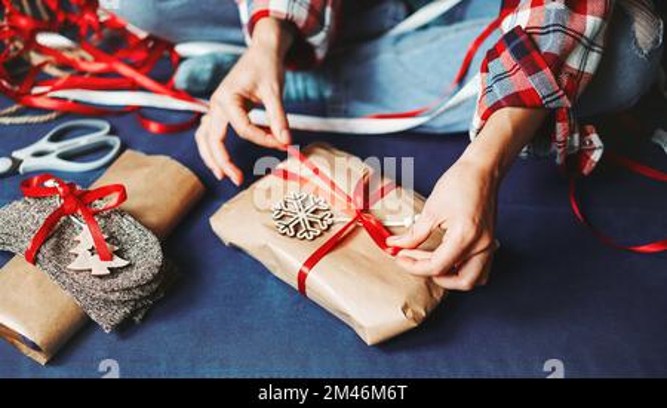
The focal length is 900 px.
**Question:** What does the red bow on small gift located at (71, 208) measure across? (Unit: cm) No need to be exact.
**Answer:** Around 11 centimetres.

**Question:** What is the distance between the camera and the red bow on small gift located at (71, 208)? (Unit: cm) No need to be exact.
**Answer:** Around 101 centimetres.

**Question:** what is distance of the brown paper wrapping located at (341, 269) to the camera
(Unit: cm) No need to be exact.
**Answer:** Around 98 centimetres.

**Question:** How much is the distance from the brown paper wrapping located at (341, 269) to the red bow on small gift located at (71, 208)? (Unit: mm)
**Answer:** Around 313 millimetres.

